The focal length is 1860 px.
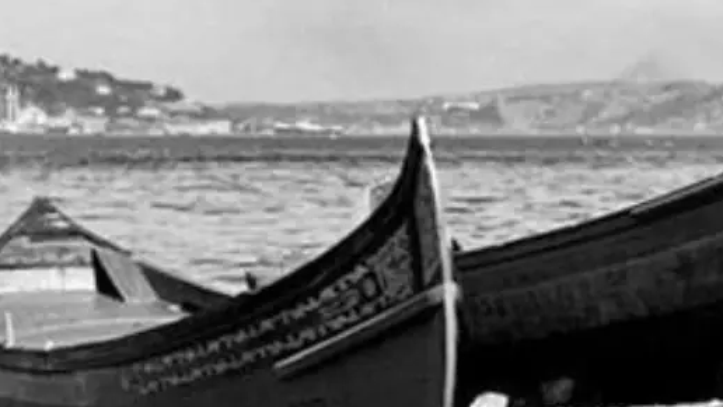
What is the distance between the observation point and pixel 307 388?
10.7 m

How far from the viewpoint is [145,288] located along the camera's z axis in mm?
20137

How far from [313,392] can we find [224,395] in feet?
2.53

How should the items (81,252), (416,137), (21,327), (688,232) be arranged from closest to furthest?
(416,137), (688,232), (21,327), (81,252)

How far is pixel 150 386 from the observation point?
12.0 m

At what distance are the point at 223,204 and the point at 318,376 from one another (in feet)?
204

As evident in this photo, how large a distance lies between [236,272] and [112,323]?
2060 centimetres

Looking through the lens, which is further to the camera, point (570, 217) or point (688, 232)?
point (570, 217)

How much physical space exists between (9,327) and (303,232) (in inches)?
1528

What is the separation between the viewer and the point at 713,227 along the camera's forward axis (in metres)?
14.2

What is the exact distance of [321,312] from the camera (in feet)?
34.5

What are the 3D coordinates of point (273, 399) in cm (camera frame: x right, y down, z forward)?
(-51, 115, 1090)

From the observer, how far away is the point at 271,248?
47951 millimetres

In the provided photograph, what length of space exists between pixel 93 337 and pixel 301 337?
6781 millimetres

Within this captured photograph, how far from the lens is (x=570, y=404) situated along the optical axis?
1538cm

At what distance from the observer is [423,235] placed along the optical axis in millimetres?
9954

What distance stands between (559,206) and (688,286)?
53.3 meters

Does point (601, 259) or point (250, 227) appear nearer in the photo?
point (601, 259)

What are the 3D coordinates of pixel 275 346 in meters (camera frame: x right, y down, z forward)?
(-0.50, 0.83, 10.81)

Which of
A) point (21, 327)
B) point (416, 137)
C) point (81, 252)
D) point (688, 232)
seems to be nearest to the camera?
point (416, 137)

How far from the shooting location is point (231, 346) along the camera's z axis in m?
11.1

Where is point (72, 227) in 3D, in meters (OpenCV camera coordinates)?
(-3.38, 0.28, 21.90)

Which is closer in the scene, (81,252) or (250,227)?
(81,252)
